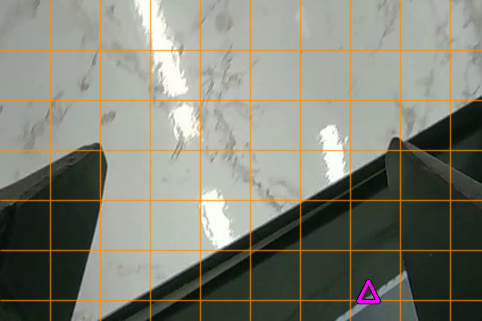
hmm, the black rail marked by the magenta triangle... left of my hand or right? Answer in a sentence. With respect to the fingers, the black rail marked by the magenta triangle is located on the right.
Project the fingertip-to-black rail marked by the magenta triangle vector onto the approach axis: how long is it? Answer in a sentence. Projected onto the approach axis, the distance from the fingertips to the black rail marked by the magenta triangle comes to 74mm.
